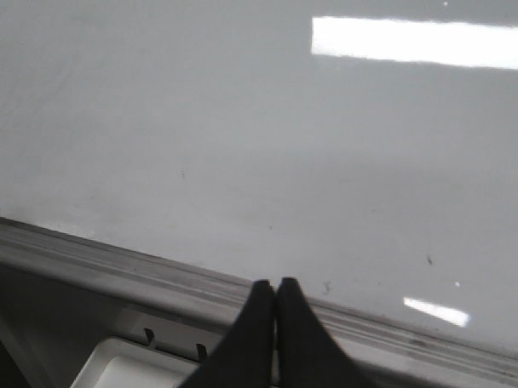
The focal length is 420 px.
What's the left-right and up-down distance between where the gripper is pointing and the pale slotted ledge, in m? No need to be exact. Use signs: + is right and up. 0.05, -0.04
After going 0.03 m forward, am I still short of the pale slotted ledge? no
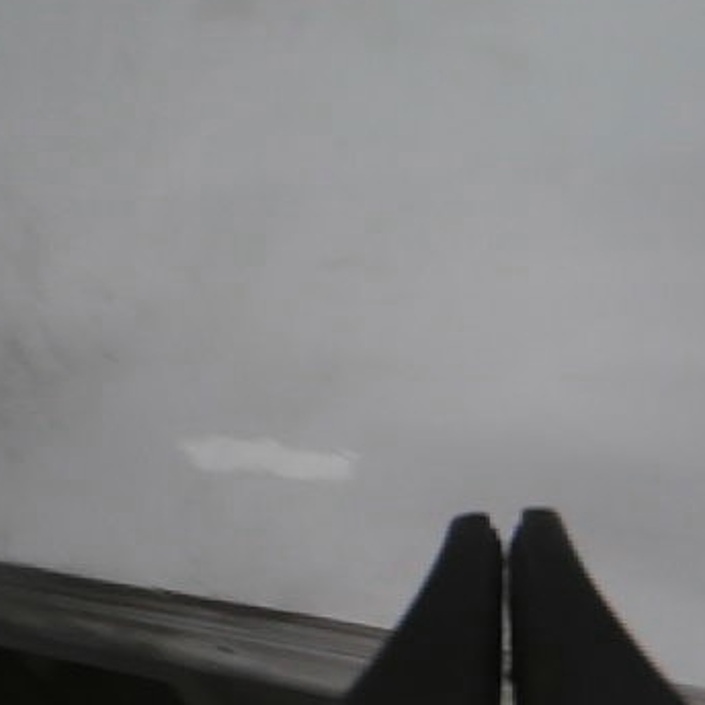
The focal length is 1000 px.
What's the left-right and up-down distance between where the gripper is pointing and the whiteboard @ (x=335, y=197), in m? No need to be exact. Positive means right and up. -0.05, 0.00
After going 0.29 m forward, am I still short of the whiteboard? no
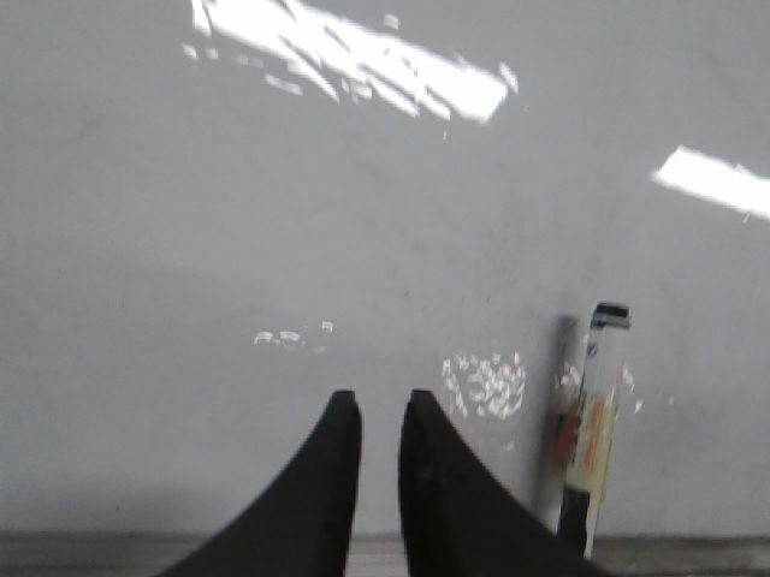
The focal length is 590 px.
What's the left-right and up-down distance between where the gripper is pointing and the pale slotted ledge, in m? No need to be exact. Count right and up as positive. -0.11, -0.09
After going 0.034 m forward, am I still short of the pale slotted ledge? yes
